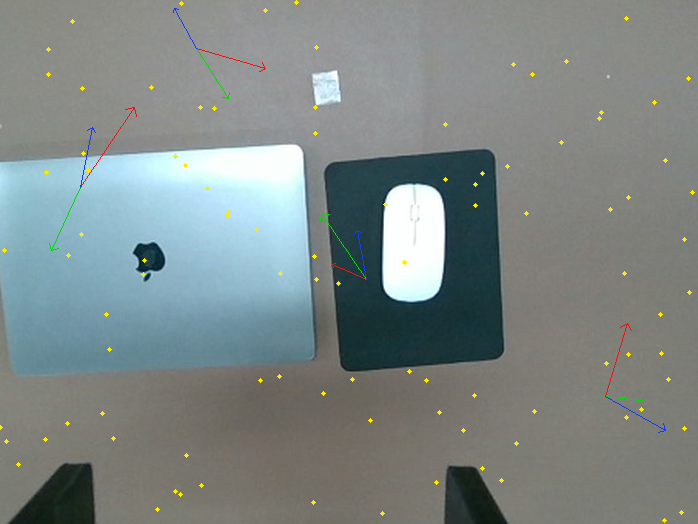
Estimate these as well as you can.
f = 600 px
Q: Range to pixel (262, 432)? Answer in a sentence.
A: In this image, the depth of pixel (262, 432) is roughly 606mm.
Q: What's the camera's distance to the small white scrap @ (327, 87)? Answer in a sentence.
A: The camera sees the small white scrap @ (327, 87) at a depth of 560mm.
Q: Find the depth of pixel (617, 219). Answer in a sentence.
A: Looking through the camera, pixel (617, 219) is about 594mm away.
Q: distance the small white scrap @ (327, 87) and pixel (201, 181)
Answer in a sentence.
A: A string stretched from the small white scrap @ (327, 87) to pixel (201, 181) would measure 148mm.
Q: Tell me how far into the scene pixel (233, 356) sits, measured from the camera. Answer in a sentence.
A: Pixel (233, 356) sits 584mm from the camera.
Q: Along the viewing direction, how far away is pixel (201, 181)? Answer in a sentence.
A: The depth of pixel (201, 181) is 556mm.
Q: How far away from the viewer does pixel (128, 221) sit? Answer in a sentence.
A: From the lens, pixel (128, 221) is about 557mm away.
